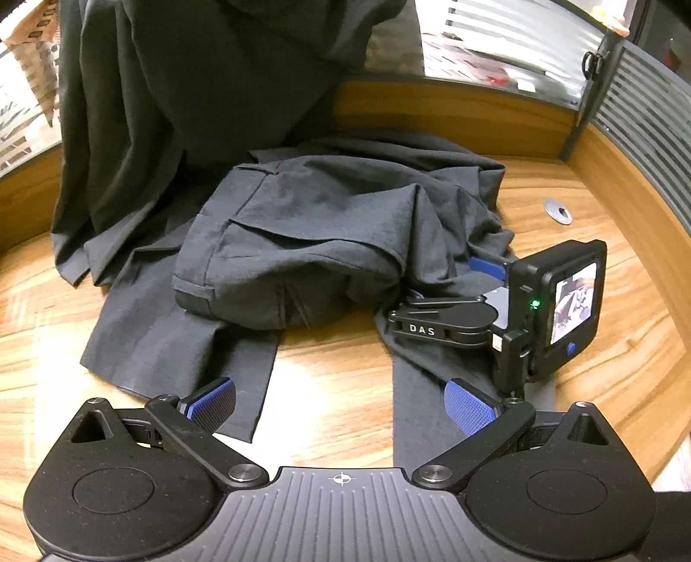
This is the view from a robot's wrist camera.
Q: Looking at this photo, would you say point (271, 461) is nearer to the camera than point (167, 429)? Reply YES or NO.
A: NO
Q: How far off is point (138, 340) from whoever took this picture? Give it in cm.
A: Roughly 24.3 cm.
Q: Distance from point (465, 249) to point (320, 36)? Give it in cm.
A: ~26.1 cm
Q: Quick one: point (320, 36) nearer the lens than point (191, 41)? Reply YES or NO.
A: NO
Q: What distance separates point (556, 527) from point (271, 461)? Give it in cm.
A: Around 22.7 cm.
